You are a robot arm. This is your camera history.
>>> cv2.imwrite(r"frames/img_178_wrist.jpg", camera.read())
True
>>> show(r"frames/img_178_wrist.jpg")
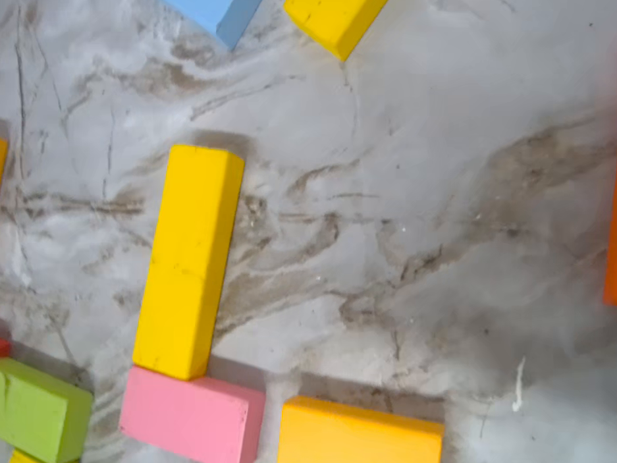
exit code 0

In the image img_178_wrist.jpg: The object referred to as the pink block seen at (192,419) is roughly 62 mm long.
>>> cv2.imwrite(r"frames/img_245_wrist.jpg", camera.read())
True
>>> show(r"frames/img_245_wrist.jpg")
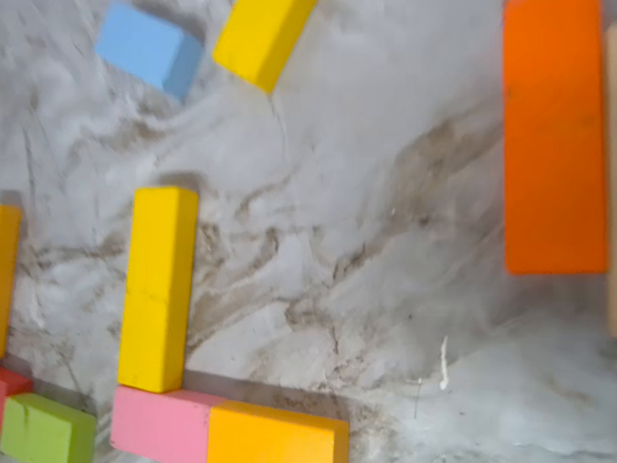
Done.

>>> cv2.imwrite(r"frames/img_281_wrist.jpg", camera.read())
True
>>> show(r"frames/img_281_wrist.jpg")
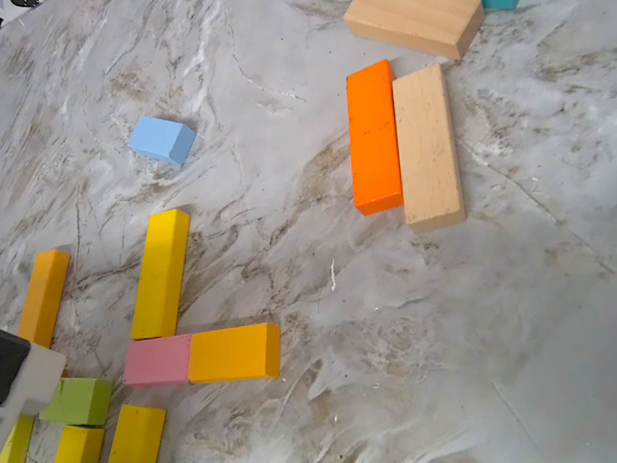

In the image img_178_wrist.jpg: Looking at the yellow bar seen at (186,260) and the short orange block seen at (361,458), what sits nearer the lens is the short orange block.
